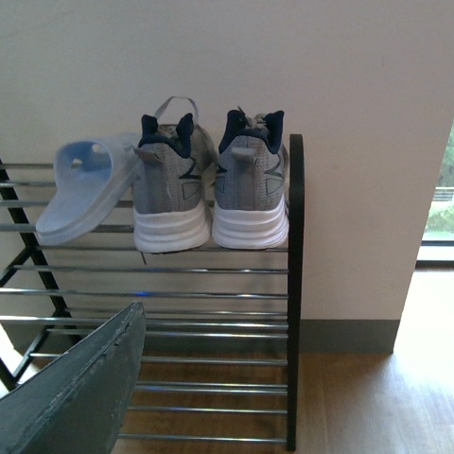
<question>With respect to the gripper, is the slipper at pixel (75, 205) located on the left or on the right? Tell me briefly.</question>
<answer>Left, as far as I can tell.</answer>
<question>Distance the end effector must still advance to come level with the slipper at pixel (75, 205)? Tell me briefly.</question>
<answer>255 millimetres along the approach axis.</answer>
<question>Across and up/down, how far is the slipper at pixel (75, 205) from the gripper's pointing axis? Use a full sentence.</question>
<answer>It's 202 millimetres left and 93 millimetres down in the gripper's frame.</answer>
